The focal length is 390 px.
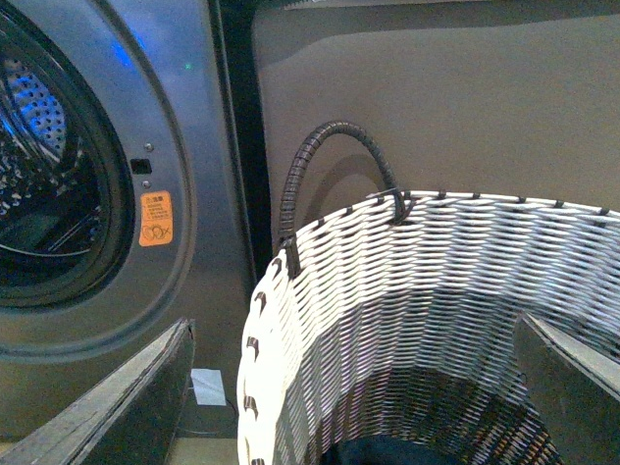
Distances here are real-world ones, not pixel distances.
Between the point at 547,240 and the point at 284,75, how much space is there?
326 millimetres

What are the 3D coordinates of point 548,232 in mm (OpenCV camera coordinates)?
(256, 1, 414)

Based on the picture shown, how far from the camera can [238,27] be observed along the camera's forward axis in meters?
0.34

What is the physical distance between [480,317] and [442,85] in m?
0.28

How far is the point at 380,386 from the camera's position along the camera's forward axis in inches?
20.93

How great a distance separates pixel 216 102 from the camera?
1.171ft

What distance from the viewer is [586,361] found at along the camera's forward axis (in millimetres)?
80

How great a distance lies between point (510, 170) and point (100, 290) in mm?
491

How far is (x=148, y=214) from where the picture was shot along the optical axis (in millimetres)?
421

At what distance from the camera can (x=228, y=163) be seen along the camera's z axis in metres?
0.39

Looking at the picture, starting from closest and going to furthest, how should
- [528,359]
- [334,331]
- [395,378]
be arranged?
[528,359]
[334,331]
[395,378]

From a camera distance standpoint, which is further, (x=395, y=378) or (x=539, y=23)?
(x=395, y=378)

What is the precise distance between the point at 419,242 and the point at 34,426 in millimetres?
680

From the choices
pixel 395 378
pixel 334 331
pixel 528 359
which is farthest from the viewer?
pixel 395 378

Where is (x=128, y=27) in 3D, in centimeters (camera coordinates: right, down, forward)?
(-15.2, -17.0, 32.5)

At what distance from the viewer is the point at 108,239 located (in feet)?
1.46

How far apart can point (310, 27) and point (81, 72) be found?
207 mm

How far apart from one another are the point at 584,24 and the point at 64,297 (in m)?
0.63

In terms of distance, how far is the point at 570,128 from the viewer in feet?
1.21

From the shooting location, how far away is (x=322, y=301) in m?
0.38

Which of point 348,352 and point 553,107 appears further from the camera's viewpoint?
point 348,352

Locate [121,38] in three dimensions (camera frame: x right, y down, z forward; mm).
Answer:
(-160, -164, 330)

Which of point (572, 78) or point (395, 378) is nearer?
point (572, 78)
